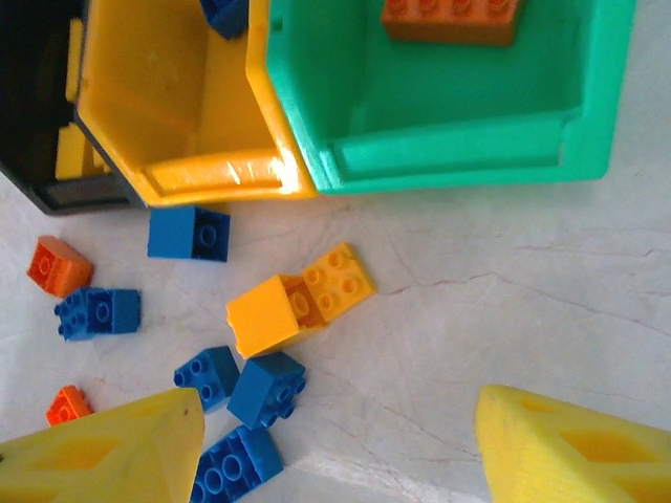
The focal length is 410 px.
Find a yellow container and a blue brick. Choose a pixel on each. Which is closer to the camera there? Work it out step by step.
Yellow container: pixel (169, 107), depth ≈ 25.6 cm
Blue brick: pixel (271, 379), depth ≈ 20.7 cm
Depths: 20.7 < 25.6
Closer to the camera: blue brick
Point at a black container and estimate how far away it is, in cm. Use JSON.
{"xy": [36, 109], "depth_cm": 29.9}
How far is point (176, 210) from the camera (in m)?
0.25
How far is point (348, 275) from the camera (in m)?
0.21
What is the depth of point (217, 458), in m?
0.23
